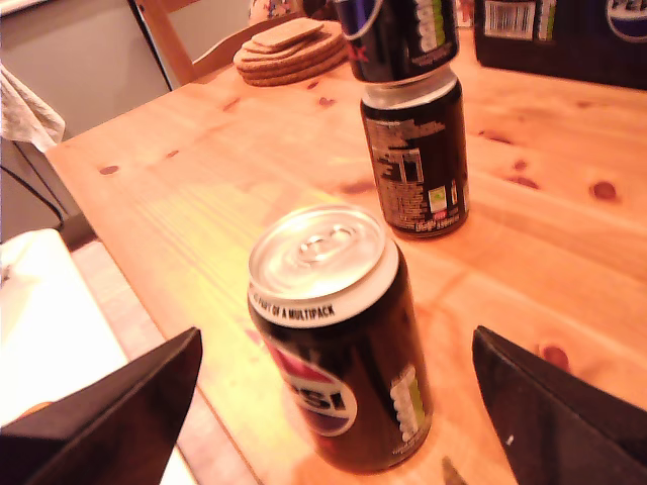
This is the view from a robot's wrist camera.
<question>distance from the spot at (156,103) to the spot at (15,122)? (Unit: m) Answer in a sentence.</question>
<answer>Taking depth into account, the spot at (156,103) and the spot at (15,122) are 1.170 metres apart.</answer>
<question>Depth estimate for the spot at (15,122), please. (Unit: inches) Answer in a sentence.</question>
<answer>The z-distance from the camera to the spot at (15,122) is 62.6 inches.</answer>
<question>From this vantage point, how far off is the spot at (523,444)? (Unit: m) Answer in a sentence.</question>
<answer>The range from the camera to the spot at (523,444) is 0.105 metres.</answer>
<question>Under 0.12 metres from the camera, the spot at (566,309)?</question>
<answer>no</answer>
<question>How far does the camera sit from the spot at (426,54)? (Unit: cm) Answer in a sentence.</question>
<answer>Looking through the camera, the spot at (426,54) is about 25.3 centimetres away.</answer>
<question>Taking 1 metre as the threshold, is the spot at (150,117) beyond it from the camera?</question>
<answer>no</answer>
